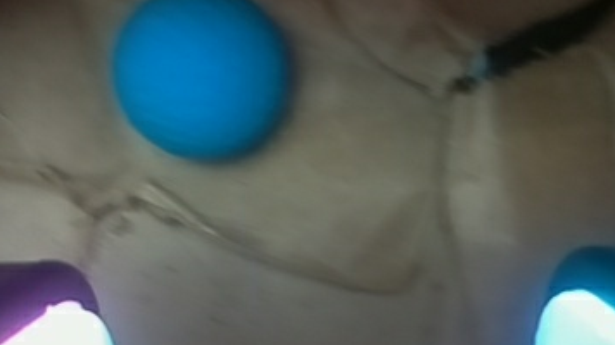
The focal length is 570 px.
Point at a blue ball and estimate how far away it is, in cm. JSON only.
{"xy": [199, 54], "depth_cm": 12.5}
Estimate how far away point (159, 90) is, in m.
0.125
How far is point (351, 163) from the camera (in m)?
0.148
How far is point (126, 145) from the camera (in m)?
0.145
